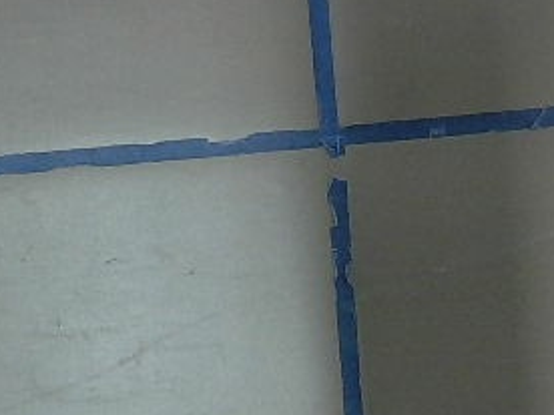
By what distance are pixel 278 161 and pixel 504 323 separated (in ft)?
0.479

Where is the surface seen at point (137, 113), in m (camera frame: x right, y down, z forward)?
(-0.070, -0.048, 0.468)

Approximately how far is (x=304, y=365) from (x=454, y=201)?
0.116 meters

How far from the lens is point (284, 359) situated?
0.491 metres

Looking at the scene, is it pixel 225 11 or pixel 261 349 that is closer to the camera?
pixel 225 11

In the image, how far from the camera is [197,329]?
48.8 centimetres

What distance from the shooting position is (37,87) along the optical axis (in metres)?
0.466

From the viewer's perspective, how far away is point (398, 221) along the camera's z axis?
0.479m

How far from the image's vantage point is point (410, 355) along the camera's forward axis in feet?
1.612

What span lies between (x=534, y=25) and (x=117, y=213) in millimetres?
229

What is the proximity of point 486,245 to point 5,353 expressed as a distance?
25.9 centimetres

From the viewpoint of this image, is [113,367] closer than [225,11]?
No

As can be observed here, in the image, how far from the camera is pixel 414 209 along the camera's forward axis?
1.569 ft

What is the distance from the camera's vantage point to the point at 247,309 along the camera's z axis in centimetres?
48.6

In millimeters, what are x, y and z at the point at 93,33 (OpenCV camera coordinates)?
(-91, -87, 461)

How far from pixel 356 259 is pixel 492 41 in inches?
5.07

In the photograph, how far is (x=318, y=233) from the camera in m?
0.480

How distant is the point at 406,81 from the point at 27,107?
191 millimetres

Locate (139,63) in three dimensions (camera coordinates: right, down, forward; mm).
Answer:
(-69, -72, 464)

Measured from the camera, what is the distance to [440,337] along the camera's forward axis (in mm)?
490
